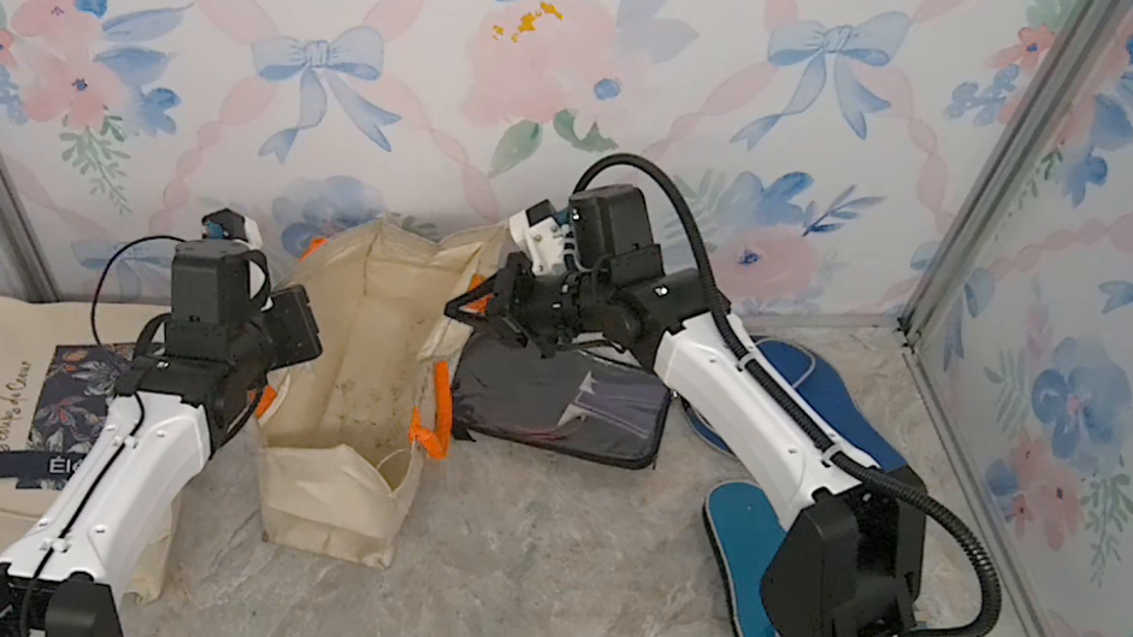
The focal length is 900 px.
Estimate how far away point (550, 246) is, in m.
0.877
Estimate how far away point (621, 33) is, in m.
0.955
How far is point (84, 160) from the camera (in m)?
1.076
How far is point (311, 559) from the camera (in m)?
1.005
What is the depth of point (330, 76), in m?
0.993
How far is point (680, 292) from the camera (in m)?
0.717
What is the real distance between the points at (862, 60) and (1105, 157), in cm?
26.3
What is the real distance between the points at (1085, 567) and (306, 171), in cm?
96.4
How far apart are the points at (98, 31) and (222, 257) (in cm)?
44.0
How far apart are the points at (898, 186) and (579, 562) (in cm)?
61.3
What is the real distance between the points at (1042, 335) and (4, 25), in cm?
118.9
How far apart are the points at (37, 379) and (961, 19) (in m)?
1.060
